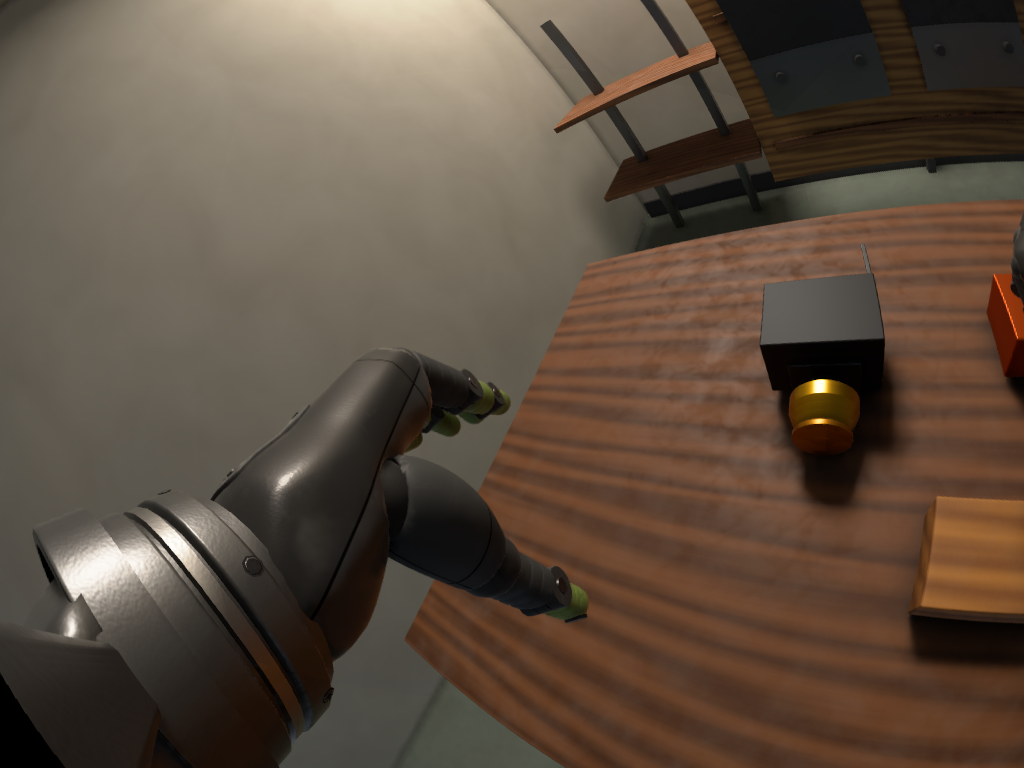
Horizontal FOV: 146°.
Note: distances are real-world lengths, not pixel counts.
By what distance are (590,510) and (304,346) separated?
3.171ft

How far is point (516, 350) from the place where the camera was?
5.392 feet

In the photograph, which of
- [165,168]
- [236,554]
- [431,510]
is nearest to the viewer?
[236,554]

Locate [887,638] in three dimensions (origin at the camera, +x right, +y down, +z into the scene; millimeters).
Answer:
(309, 209, 178)

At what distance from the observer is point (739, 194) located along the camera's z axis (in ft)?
6.36

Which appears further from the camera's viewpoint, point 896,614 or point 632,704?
point 632,704

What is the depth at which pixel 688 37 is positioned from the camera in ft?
4.40

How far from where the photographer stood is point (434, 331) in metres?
1.38

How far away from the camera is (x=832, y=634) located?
0.22m

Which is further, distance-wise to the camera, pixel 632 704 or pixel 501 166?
pixel 501 166

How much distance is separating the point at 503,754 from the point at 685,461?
1.35 m

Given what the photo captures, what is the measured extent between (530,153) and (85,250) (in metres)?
1.84

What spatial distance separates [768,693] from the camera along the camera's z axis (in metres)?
0.22

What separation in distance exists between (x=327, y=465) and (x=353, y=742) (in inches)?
70.04

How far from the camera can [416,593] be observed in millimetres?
1297

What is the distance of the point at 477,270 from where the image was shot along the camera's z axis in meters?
1.51

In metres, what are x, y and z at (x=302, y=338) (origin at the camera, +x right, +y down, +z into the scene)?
(-0.617, -0.134, 1.071)

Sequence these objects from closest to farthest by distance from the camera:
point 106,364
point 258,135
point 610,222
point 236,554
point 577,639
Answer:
point 236,554
point 577,639
point 106,364
point 258,135
point 610,222

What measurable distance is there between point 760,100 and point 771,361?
1.62 meters

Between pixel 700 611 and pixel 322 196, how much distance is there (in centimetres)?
137.4

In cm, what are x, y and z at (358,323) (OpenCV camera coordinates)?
(-48.2, -19.0, 119.3)

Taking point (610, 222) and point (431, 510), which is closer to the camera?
point (431, 510)

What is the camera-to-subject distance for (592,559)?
429 mm
